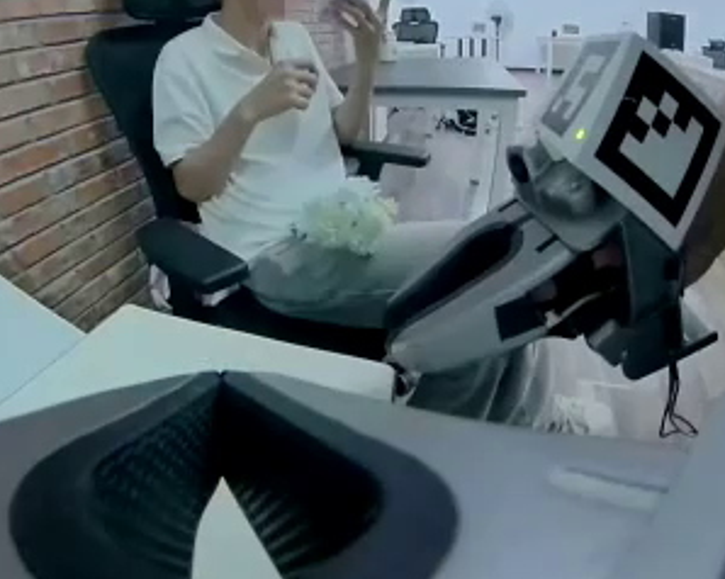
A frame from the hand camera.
[request] The spot at (246, 20) is how far from the camera?
[reply] About 598 millimeters
[request] How much is the distance from the spot at (512, 81) to the spot at (334, 32)?
[reply] About 1373 millimeters
[request] How far does the camera sit from the spot at (551, 105)?
[reply] About 190 millimeters
[request] Distance of the spot at (88, 23) relative to the spot at (551, 105)?
[reply] About 839 millimeters
[request] What's the distance to the spot at (317, 103) from the camera position?
[reply] About 781 millimeters
[request] Please identify which of the spot at (139, 327) and the spot at (512, 81) is nearest the camera.
[reply] The spot at (139, 327)
[request] Which of these two is further from the camera: the spot at (88, 23), the spot at (334, 32)?
[reply] The spot at (334, 32)
[request] The spot at (139, 327) is how far from the spot at (317, 103)?
[reply] About 712 millimeters
